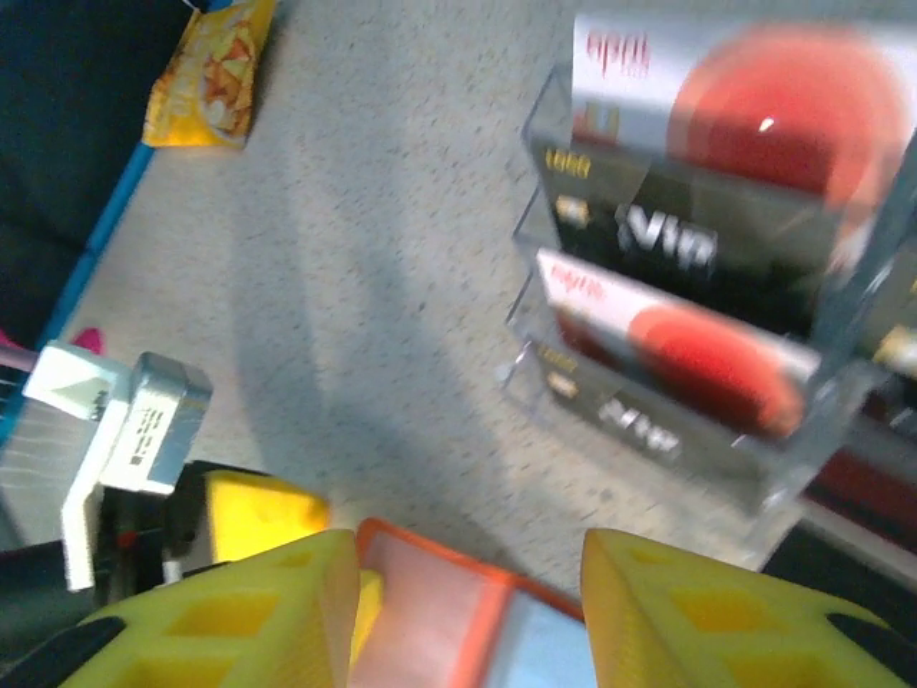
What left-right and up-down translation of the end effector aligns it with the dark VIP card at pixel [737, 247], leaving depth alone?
0.069 m right / 0.032 m up
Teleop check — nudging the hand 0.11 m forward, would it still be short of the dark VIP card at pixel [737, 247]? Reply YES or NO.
NO
